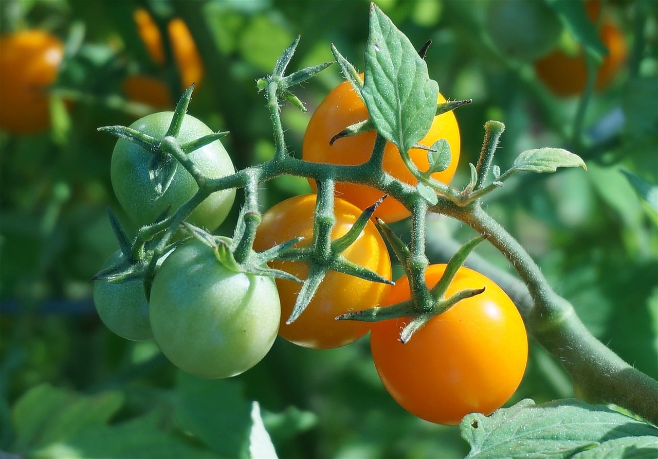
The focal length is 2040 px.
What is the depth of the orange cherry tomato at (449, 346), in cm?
35.8
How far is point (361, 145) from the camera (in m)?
0.364
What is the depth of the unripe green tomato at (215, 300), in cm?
34.0
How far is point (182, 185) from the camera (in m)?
0.356
